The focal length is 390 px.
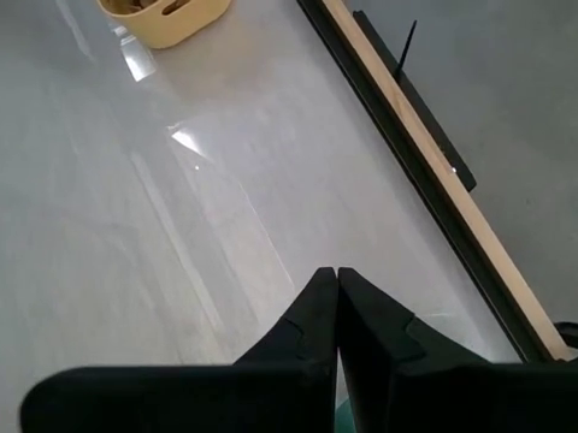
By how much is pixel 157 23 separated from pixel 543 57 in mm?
1381

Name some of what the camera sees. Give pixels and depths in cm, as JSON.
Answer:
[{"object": "wooden rail", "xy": [453, 184], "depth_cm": 39.2}]

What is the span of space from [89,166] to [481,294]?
44.4 cm

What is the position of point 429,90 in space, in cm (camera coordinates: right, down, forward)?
(48.1, -43.1, 132.6)

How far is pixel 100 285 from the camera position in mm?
425

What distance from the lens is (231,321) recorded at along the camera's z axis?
15.83 inches

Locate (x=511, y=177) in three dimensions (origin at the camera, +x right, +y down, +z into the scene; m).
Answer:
(0.715, -0.126, 1.233)

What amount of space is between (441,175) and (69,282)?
41.1cm

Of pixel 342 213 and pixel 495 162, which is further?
pixel 495 162

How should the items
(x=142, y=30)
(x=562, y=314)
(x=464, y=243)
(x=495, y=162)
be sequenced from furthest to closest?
1. (x=495, y=162)
2. (x=562, y=314)
3. (x=142, y=30)
4. (x=464, y=243)

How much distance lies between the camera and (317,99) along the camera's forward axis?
436 mm

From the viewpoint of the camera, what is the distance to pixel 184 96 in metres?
0.457

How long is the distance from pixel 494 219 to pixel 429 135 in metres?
0.955

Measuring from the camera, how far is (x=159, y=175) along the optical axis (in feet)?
1.450

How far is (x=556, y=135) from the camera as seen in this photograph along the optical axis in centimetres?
124.0

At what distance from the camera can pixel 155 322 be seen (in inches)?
16.16

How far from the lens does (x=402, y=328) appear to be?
0.226 feet

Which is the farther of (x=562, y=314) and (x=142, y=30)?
(x=562, y=314)
